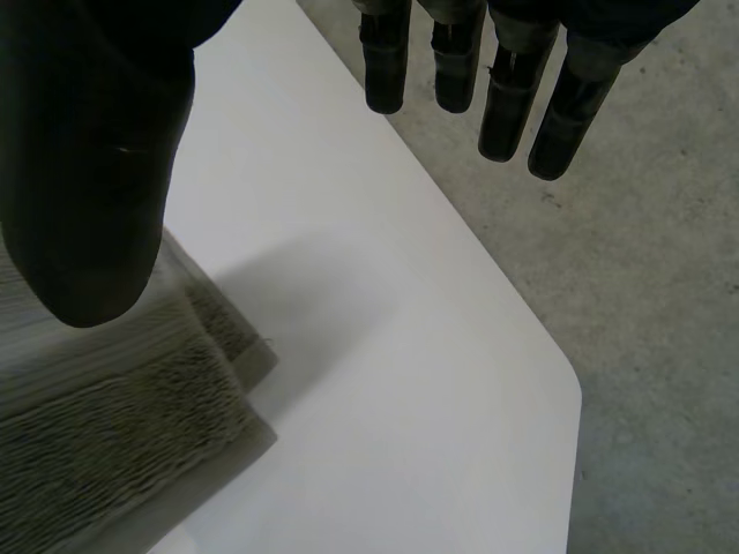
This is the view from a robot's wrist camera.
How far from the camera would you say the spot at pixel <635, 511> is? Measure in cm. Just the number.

65.9

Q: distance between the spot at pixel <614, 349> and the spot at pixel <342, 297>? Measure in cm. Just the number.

42.8

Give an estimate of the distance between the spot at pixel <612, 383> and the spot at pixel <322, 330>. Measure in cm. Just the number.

47.8

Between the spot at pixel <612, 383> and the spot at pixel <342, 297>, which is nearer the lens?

spot at pixel <342, 297>

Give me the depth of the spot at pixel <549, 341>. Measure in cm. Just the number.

61.4

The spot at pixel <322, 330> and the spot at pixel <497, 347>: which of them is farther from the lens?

spot at pixel <497, 347>

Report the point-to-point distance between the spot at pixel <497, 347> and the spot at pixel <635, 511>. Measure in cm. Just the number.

40.2

